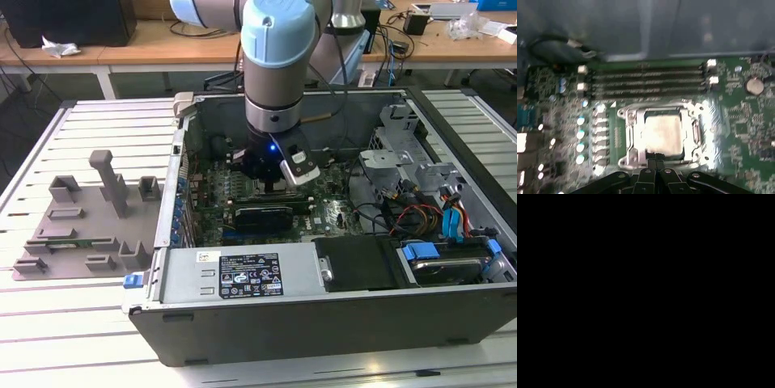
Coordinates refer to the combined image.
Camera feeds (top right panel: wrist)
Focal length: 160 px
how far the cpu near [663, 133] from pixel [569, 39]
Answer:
13.8cm
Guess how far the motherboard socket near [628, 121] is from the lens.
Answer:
18.6cm
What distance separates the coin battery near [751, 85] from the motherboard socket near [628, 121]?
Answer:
15.5cm
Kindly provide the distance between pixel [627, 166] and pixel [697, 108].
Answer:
10.5cm
